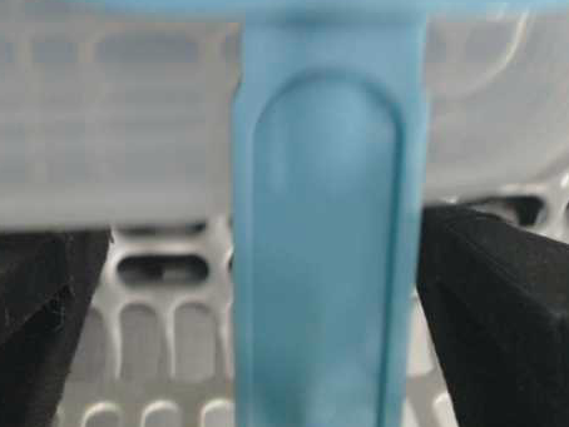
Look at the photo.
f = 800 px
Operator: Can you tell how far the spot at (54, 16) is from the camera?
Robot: roughly 17 centimetres
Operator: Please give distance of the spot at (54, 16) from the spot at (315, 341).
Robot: roughly 10 centimetres
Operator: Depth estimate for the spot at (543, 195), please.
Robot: roughly 20 centimetres
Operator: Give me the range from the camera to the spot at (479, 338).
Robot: roughly 13 centimetres
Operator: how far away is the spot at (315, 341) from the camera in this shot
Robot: roughly 12 centimetres
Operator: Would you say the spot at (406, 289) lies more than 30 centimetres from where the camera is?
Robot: nope
